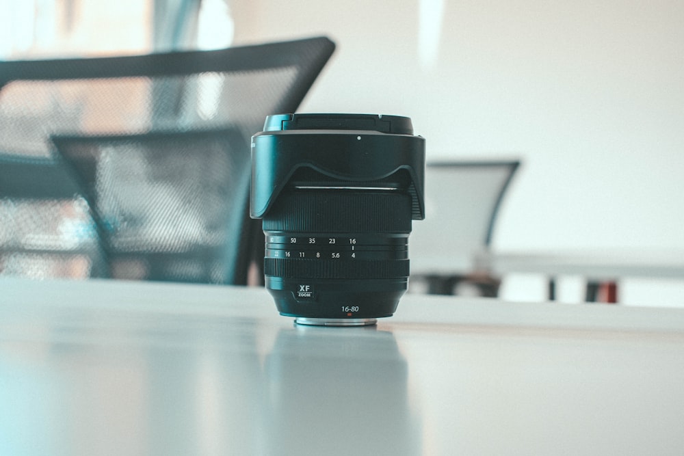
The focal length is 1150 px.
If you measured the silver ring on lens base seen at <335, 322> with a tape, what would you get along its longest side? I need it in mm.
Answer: roughly 44 mm
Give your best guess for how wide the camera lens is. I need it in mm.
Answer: roughly 90 mm
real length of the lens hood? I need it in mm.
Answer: roughly 90 mm
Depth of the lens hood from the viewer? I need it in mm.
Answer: roughly 592 mm
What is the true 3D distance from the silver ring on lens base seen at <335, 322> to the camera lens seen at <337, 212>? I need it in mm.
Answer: roughly 60 mm
